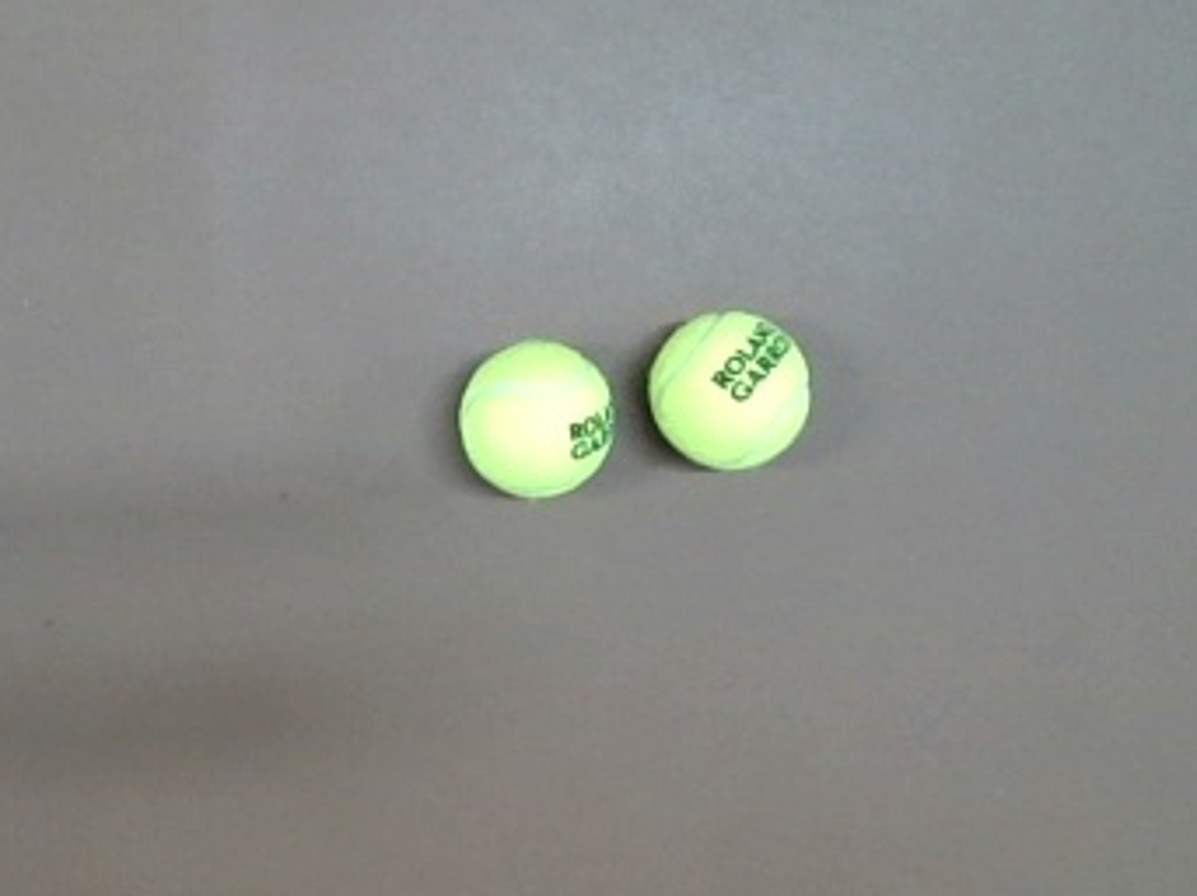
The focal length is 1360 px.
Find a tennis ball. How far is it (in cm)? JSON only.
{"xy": [533, 407], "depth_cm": 57.2}
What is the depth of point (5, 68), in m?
0.607
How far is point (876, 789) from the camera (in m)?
0.660
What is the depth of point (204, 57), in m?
0.605
